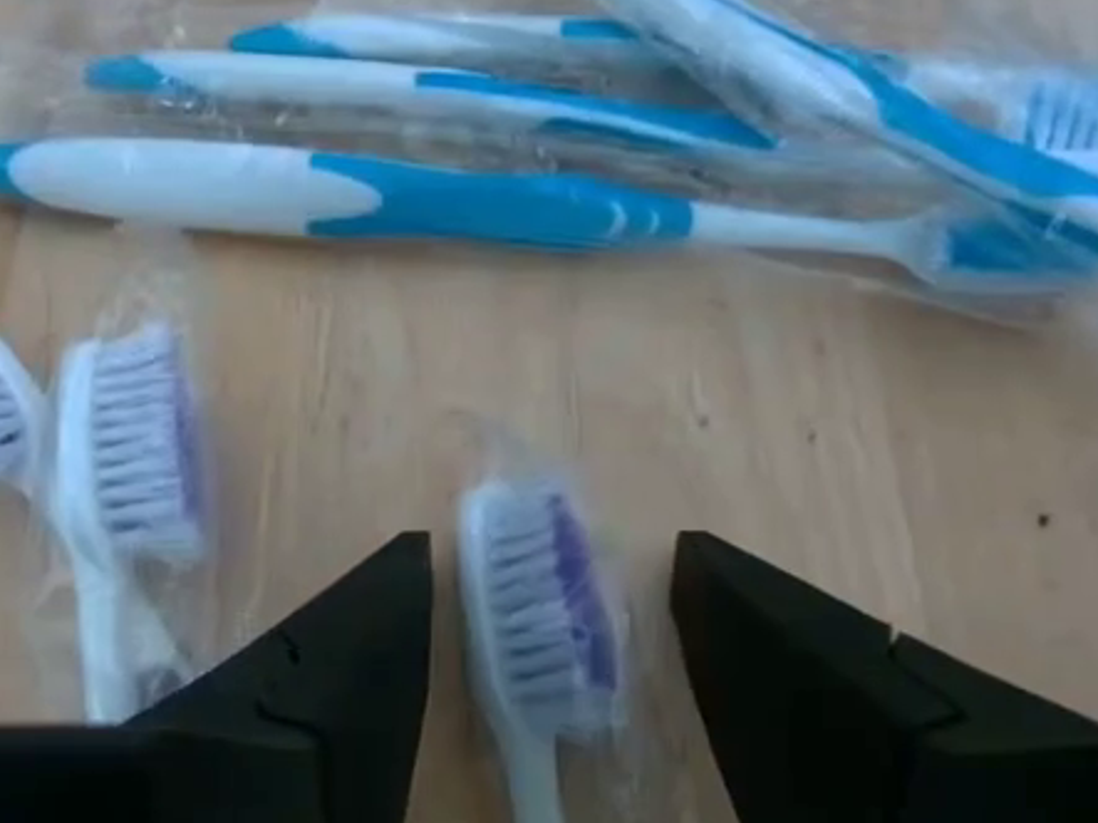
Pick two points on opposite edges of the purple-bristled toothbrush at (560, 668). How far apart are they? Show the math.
Physical size ≈ 1.8 cm
Edge pixels: (472, 678), (618, 663)
Apparent size = sqrt((618 - 472)^2 + (678 - 663)^2) = 147 px
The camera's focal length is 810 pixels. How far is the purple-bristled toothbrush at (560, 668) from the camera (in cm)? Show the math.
Distance from the camera = focal length * physical size / apparent size = 810 * 1.8 / 147 = 9.9 cm
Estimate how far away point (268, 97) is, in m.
0.134
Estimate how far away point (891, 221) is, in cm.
12.5
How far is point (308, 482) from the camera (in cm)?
11.5
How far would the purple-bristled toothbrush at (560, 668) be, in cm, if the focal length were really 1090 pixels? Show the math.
Distance from the camera = focal length * physical size / apparent size = 1090 * 1.8 / 147 = 13.3 cm
